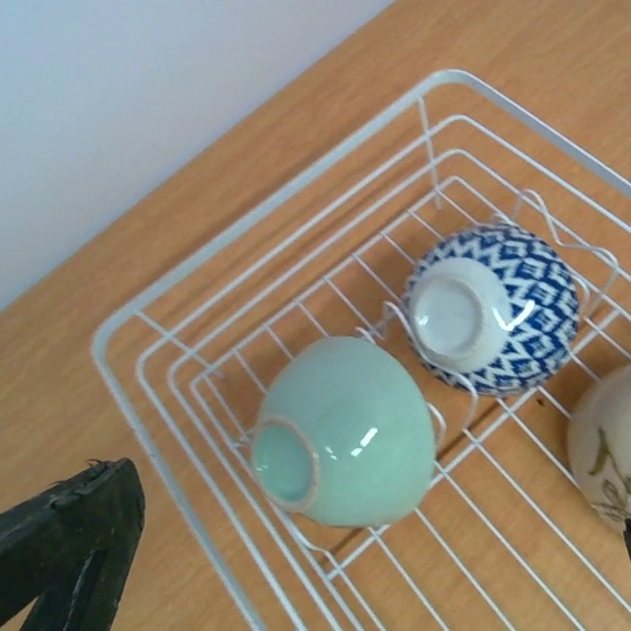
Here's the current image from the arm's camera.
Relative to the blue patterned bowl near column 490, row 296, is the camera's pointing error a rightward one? no
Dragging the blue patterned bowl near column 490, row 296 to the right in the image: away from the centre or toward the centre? away from the centre
